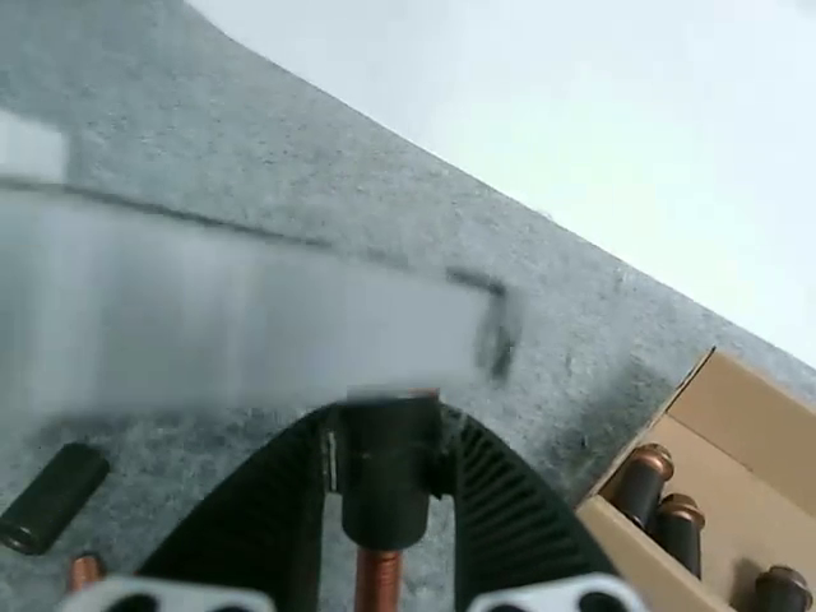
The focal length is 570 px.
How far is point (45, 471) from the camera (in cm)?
19.2
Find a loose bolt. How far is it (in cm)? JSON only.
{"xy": [83, 566], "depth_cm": 18.3}
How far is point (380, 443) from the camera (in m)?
0.114
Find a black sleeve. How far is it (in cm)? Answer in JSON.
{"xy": [386, 480], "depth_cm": 11.5}
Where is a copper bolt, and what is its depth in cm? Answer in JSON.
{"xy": [376, 575], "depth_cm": 12.2}
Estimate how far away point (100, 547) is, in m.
0.190
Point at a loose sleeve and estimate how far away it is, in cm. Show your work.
Pixel: (50, 499)
Endpoints: (32, 481), (73, 517)
Size in the image = √((73 − 32)² + (517 − 481)²) = 55 px
True size ≈ 1.8 cm
Distance from the camera = focal length × true size ÷ size in the image = 570 × 1.8 ÷ 55 = 18.7 cm
